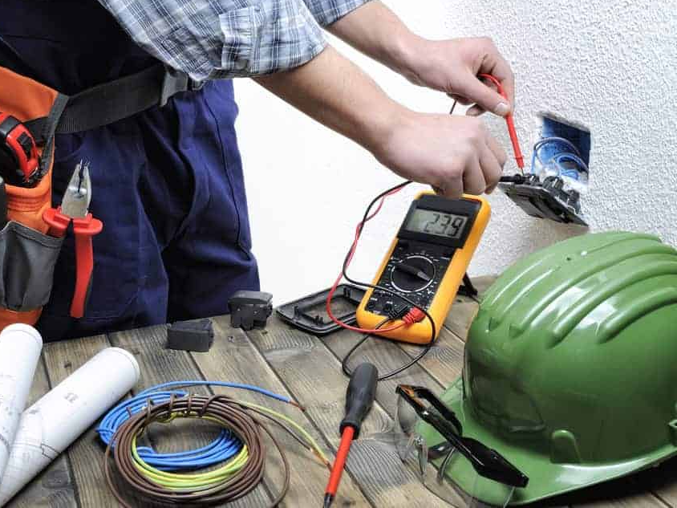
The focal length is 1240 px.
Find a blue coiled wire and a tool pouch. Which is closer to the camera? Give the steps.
Blue coiled wire: pixel (187, 456), depth ≈ 110.1 cm
Tool pouch: pixel (26, 230), depth ≈ 126.0 cm
Compare the depths: 110.1 < 126.0
Answer: blue coiled wire
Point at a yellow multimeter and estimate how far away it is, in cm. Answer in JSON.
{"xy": [426, 263], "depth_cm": 135.4}
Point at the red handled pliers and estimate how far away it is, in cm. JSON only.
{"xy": [80, 230], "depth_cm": 126.5}
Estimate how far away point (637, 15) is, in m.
1.308
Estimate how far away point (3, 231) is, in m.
1.252
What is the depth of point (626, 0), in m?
1.318
